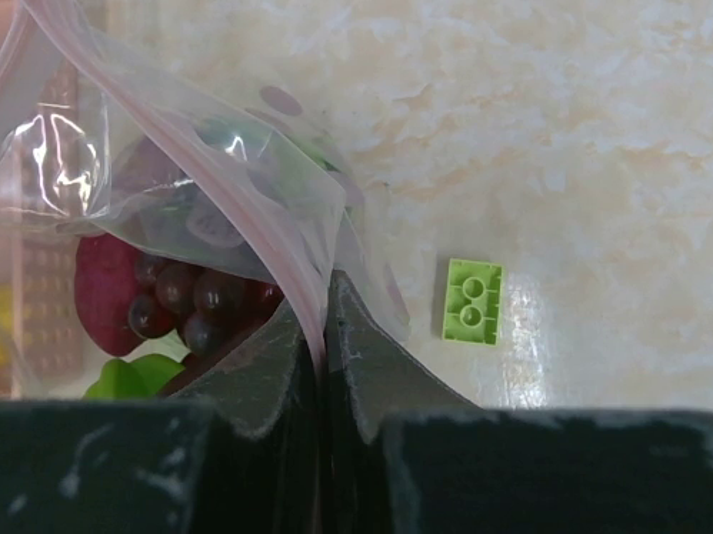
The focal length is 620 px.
Input: To get the green block at 476,277 more centred, should the arm rotate the camera a bit left?
Output: no
Input: Sharing only one half of the picture, right or left, which half would mostly show the green block at 476,277?
Output: right
